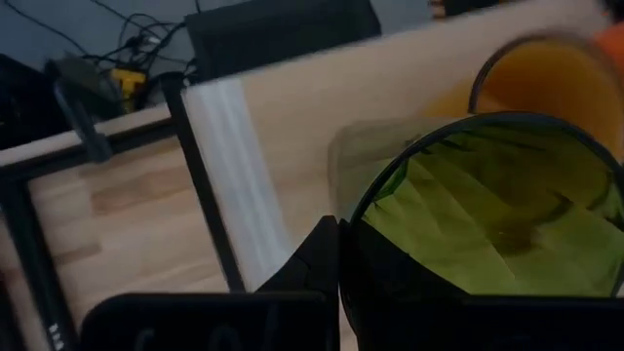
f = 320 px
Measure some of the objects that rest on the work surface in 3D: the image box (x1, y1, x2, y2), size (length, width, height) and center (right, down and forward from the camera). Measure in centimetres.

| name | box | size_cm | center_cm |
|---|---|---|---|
| black metal frame | [161, 73, 245, 292] | [17.2, 1.6, 2.0] | [-8.2, 0.8, 24.3] |

